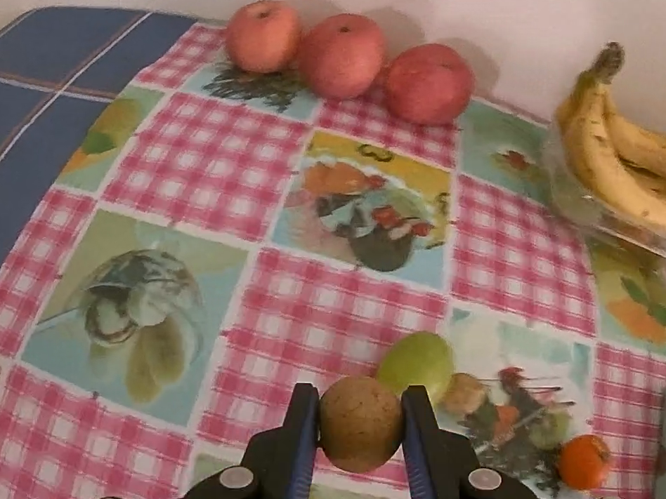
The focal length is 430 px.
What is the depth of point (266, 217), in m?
0.281
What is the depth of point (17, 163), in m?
0.260
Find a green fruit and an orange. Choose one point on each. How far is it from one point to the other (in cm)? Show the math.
Green fruit: pixel (419, 357), depth ≈ 22.2 cm
Orange: pixel (586, 458), depth ≈ 21.9 cm
Gap across the image ≈ 12.7 cm
Depth gap = 22.2 − 21.9 = 0.3 cm
Straight-line distance = √(gap across the image² + depth gap²) = √(12.7² + 0.3²) = 12.7 cm
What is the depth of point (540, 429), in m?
0.253
